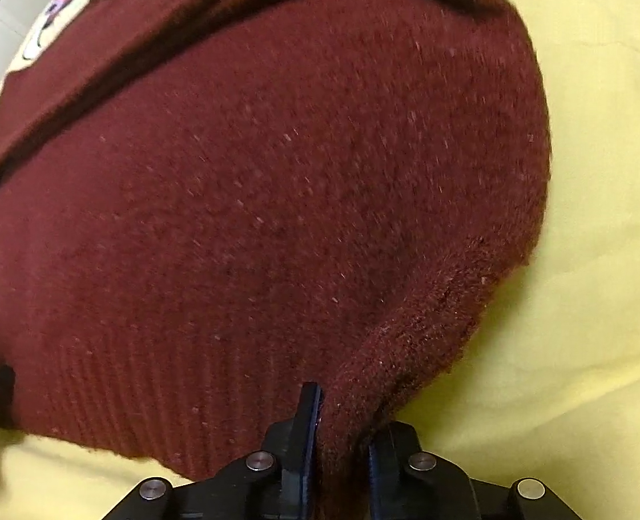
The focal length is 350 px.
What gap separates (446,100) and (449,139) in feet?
0.059

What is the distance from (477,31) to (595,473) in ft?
0.632

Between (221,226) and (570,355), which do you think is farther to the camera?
(221,226)

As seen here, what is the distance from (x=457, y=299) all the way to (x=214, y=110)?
0.140 metres

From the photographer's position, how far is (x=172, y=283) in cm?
14.5

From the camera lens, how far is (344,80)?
0.138m

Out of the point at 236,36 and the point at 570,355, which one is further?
the point at 236,36

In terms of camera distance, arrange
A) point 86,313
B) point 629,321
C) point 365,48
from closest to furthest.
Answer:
point 629,321 < point 365,48 < point 86,313

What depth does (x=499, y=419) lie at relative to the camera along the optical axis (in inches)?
4.20

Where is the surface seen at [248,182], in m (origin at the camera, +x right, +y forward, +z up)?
(-0.030, 0.142, 0.032)

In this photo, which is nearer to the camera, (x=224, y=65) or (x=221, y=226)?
(x=221, y=226)

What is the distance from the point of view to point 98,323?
0.156 meters

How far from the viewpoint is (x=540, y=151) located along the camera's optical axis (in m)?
0.111

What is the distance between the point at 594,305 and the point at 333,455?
0.357 feet

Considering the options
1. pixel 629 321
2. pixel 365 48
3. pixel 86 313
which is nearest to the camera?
pixel 629 321

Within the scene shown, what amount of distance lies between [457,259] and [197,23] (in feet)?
0.654

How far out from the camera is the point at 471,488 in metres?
0.058

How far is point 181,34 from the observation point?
175 millimetres

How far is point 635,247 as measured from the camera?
9.9 cm

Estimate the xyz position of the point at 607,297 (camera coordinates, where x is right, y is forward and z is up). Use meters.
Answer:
(0.109, 0.101, -0.011)

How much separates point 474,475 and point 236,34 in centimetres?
24.3

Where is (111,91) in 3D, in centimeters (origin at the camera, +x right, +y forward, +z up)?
(-14.9, 19.8, 12.4)

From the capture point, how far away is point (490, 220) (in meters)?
0.107
